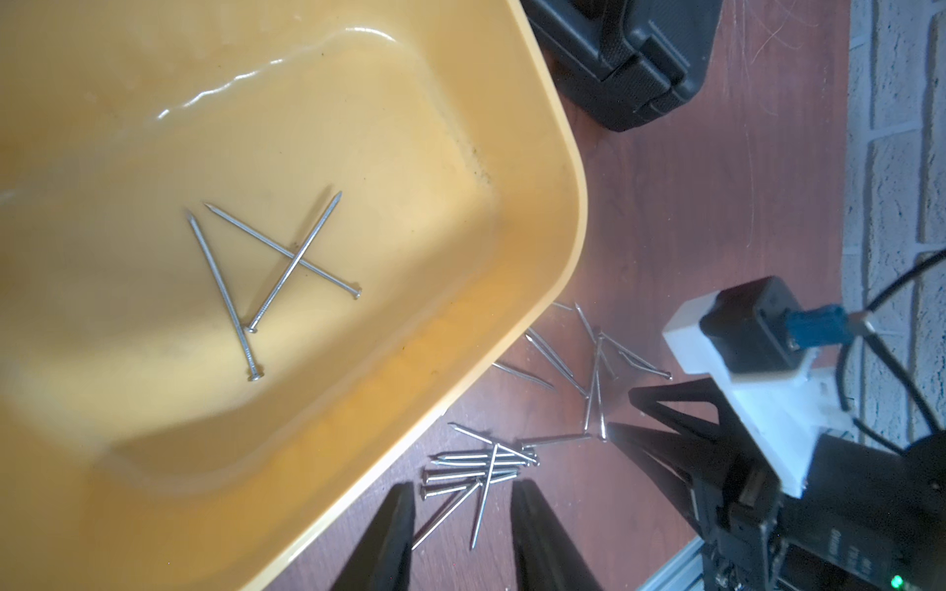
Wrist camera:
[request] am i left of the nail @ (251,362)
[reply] nope
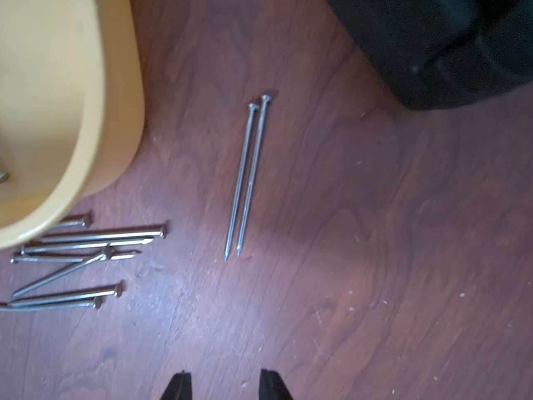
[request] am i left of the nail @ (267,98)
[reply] yep
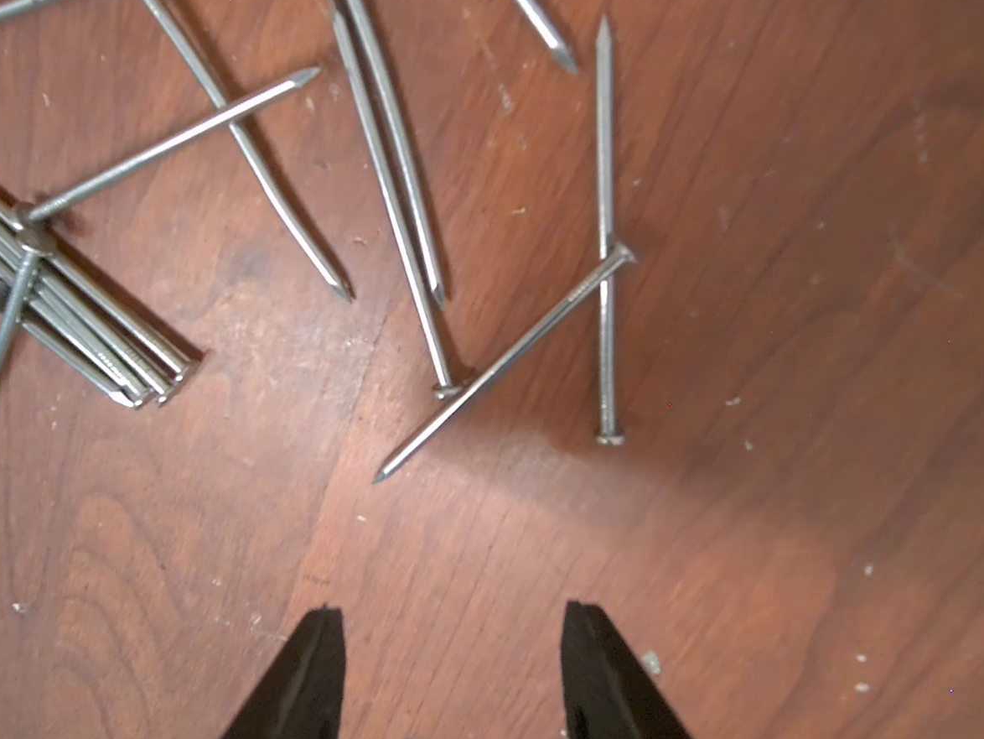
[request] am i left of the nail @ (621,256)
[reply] yep
